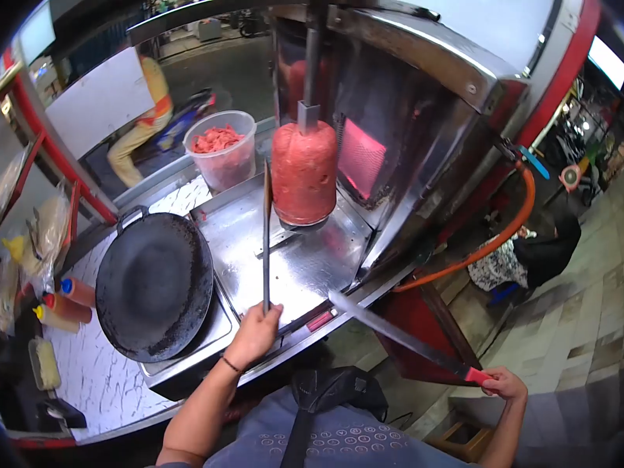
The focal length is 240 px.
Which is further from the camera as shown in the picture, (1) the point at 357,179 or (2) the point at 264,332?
(1) the point at 357,179

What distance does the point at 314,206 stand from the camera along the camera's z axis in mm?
442

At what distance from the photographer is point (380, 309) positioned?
1078 millimetres

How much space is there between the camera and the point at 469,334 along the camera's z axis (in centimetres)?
147.6

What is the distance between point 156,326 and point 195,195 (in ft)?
1.525

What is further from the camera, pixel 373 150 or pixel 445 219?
pixel 445 219

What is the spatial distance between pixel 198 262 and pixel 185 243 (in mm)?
60

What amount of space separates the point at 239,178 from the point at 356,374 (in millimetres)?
627

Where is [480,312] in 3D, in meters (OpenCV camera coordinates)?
(1.439, 0.660, 1.604)

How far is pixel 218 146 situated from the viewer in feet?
2.045

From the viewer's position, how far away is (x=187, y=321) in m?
0.392

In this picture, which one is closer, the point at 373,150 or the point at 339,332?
the point at 373,150

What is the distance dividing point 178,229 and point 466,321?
198.7cm

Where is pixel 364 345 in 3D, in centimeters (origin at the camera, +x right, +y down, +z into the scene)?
(32.3, 69.3, 135.6)

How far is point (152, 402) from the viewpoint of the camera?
415mm

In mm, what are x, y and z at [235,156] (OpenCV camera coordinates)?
(-211, -216, 617)

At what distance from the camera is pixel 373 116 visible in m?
0.379

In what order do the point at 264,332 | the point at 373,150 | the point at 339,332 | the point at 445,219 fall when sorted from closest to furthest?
the point at 264,332 < the point at 373,150 < the point at 445,219 < the point at 339,332

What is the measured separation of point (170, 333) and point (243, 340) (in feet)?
0.576

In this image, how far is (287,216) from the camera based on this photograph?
18.59 inches

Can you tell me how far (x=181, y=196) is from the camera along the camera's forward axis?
0.722 metres

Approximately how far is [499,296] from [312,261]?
212.5 cm

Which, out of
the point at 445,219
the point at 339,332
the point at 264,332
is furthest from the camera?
the point at 339,332
